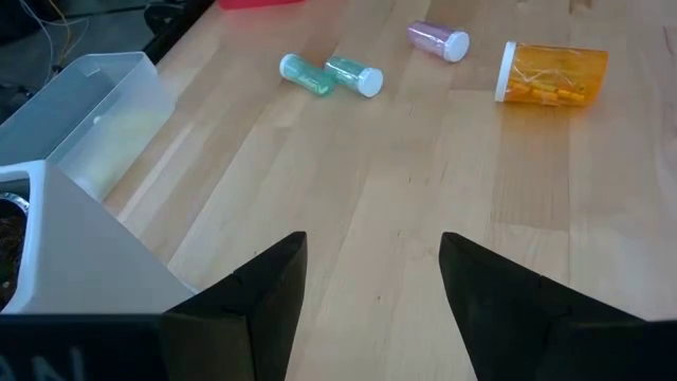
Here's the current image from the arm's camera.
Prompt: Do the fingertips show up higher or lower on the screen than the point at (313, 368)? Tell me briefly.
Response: In the 2D image, the fingertips appear higher than the point at (313, 368).

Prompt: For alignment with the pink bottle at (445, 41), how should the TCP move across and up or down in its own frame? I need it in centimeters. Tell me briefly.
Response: You'd move 9.0 cm to the right and 8.2 cm up.

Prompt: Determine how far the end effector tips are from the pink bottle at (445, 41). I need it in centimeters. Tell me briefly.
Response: Around 29.1 cm to the pink bottle at (445, 41).

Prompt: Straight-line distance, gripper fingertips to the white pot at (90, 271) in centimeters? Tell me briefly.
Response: 12.0 cm.

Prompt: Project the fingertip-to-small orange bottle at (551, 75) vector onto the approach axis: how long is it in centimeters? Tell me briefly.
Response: Still 17.6 cm.

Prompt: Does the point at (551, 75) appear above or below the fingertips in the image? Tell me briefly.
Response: In the image, the point at (551, 75) is above the fingertips.

